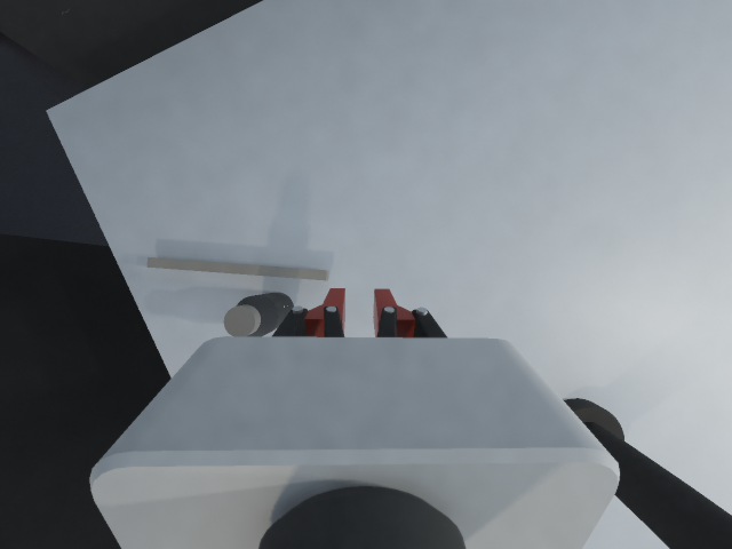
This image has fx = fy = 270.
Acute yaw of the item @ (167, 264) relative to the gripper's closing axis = 3°
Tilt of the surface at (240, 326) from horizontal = 0°
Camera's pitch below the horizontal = 89°
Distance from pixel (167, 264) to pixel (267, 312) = 17.2 centimetres
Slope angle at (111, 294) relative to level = 90°
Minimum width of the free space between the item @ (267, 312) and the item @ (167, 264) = 2.0 centimetres
